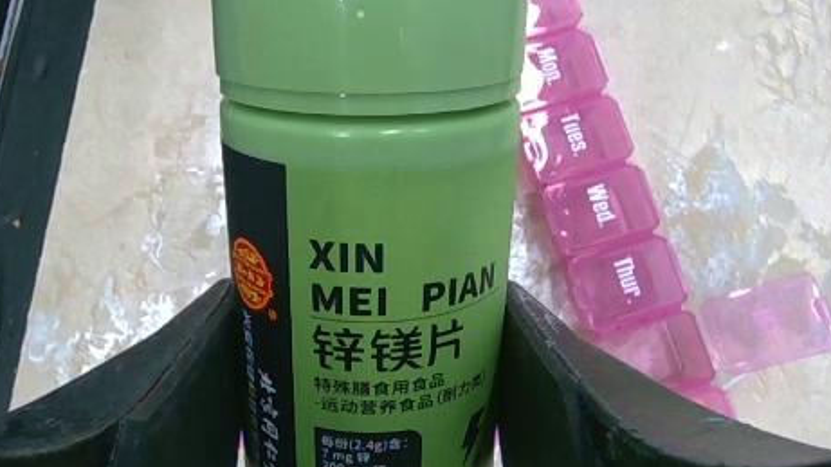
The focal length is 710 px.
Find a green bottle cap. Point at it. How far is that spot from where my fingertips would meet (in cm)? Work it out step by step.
Where the fingertips would meet: at (371, 296), depth: about 14.9 cm
Green bottle cap: at (310, 42), depth: about 9.3 cm
Forward = object depth - fingertip depth = 9.3 - 14.9 = -5.6 cm
Right of the fingertips: about -0.7 cm
Down from the fingertips: about -4.0 cm
Distance = sqrt(forward^2 + right^2 + down^2) = sqrt((-5.6)^2 + (-0.7)^2 + (-4.0)^2) = 6.9 cm
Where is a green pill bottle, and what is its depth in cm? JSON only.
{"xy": [370, 119], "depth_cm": 9.6}
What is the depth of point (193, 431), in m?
0.10
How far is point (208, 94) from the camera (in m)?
0.29
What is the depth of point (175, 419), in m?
0.09
